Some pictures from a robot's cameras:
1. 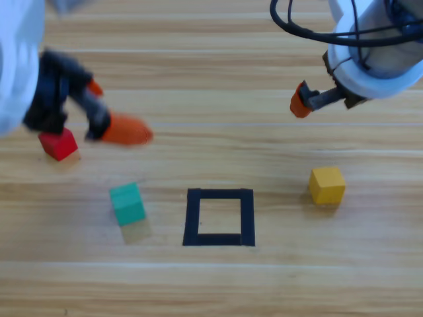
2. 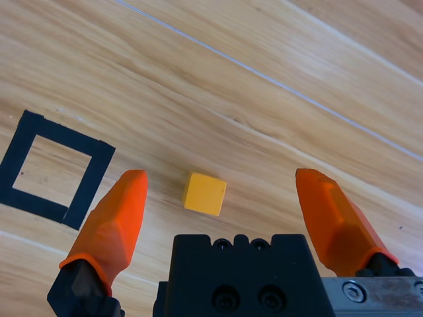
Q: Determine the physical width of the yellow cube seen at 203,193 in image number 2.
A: 4.2 cm.
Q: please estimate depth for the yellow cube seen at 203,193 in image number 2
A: 27.2 cm.
